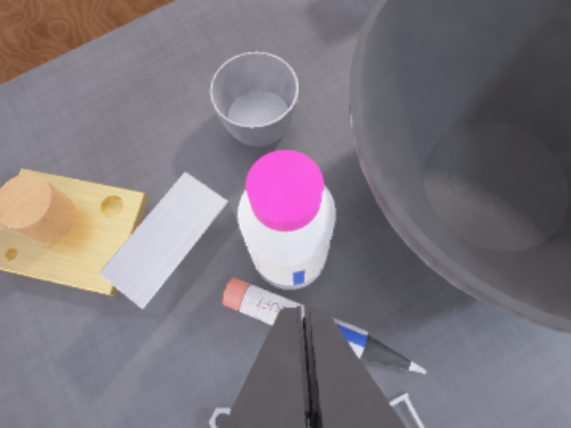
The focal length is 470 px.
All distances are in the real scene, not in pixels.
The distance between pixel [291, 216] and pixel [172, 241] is 9.0cm.
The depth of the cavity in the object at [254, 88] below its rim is 3.4cm.
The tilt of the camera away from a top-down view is 18 degrees.
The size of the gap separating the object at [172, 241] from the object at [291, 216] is 1.4cm.
